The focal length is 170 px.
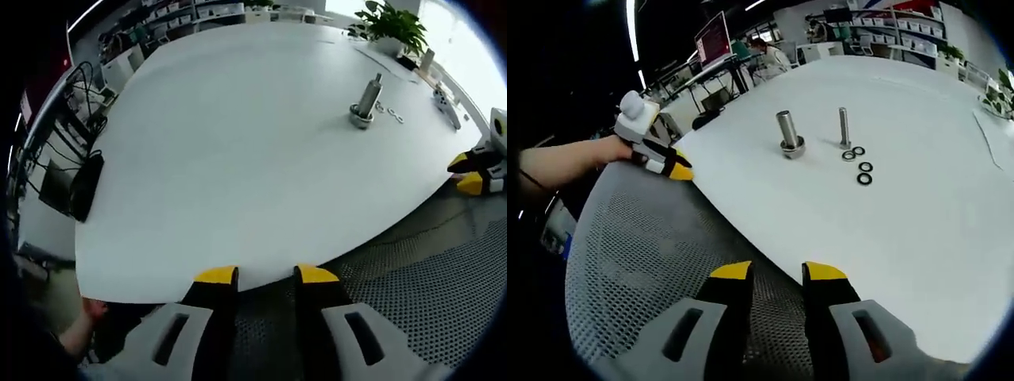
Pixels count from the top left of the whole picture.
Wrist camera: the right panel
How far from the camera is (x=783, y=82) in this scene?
564 mm

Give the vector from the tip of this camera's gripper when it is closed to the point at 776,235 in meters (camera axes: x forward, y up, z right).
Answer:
(0.044, 0.008, -0.003)

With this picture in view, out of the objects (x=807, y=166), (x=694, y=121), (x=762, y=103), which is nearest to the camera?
(x=807, y=166)

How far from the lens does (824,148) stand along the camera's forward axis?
9.18 inches

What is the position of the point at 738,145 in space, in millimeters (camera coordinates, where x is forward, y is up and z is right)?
(323, 89, -62)

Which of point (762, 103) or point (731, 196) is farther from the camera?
point (762, 103)

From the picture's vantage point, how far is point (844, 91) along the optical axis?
1.170ft

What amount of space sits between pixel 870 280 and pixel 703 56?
1061mm

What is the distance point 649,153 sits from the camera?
0.751 feet

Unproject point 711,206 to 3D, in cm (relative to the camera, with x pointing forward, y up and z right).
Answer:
(24.7, -2.5, -8.9)

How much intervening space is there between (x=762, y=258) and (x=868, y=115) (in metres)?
0.305

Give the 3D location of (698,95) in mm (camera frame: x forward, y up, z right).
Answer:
(2165, 1490, -1119)

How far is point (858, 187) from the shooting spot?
173mm

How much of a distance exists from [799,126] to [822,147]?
83mm

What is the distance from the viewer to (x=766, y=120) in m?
0.353

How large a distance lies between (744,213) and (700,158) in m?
0.215

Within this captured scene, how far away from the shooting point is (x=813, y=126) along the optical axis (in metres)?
0.282

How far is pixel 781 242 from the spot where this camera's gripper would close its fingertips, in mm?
37

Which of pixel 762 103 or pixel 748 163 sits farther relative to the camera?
pixel 762 103

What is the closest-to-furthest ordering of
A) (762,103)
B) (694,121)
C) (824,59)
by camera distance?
(762,103) → (694,121) → (824,59)

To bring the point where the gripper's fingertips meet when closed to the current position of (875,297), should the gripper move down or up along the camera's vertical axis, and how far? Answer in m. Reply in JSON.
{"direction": "down", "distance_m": 0.035}

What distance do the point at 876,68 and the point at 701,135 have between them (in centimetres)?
76.8

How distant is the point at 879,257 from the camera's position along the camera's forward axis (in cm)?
11.8

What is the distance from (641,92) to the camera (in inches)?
100.77

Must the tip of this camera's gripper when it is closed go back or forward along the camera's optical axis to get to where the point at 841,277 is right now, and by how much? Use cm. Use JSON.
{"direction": "back", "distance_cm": 4.6}

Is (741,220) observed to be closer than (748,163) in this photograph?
Yes

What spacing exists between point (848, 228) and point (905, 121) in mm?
249
